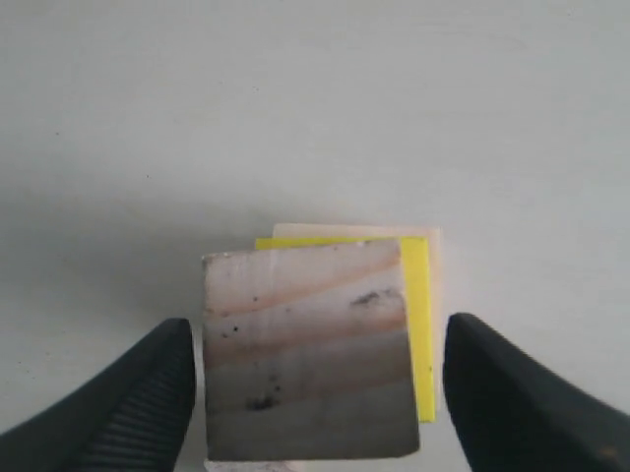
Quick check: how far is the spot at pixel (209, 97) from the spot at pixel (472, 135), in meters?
0.170 meters
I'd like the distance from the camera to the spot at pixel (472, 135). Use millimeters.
297 millimeters
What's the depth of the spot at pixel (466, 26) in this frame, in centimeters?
30.4 centimeters
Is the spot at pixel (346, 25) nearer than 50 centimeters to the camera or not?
yes
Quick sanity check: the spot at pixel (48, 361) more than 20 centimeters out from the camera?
yes
